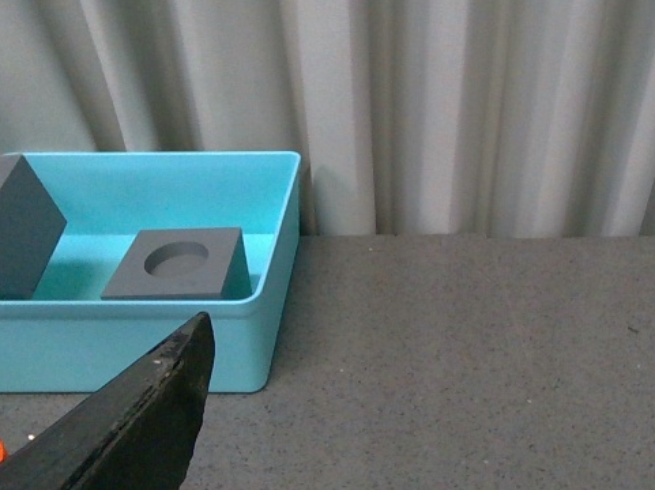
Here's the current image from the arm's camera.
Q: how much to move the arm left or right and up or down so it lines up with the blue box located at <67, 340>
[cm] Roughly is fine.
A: left by 23 cm, down by 21 cm
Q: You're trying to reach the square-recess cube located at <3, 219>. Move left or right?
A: left
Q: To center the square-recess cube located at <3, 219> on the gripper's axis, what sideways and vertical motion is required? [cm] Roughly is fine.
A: left by 31 cm, down by 15 cm
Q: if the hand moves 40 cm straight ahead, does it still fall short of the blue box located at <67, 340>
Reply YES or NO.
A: NO
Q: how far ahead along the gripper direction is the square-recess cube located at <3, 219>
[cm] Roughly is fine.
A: roughly 28 cm
